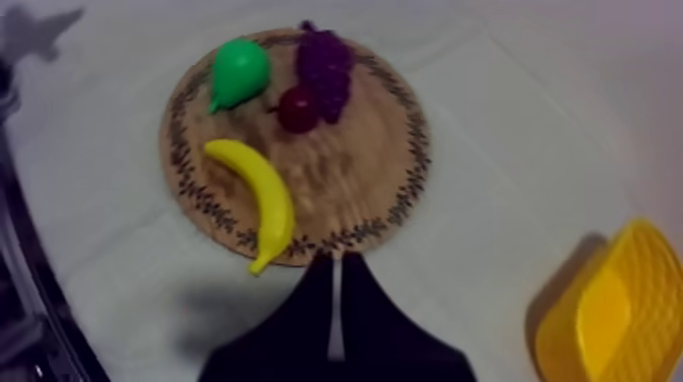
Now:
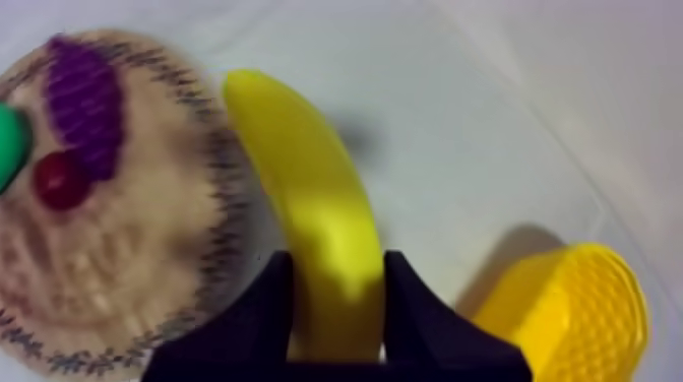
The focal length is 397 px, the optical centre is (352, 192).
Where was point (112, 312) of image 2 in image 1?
[315, 211]
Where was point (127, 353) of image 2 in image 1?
[321, 242]
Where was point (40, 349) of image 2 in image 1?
[233, 225]
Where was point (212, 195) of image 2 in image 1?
[409, 150]
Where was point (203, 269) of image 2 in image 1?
[398, 195]
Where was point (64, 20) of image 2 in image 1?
[300, 21]
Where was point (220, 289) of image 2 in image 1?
[408, 210]
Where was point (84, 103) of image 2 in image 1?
[337, 64]
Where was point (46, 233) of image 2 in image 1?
[268, 145]
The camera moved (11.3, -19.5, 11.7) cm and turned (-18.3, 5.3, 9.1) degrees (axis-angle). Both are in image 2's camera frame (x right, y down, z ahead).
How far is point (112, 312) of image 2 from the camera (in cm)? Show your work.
Same point in image 1: (315, 211)
Lens distortion: too large to triangulate
Depth by eye ≈ 26.6 cm
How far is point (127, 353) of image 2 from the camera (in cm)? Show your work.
Same point in image 1: (321, 242)
Lens distortion: too large to triangulate
Depth by eye ≈ 26.1 cm
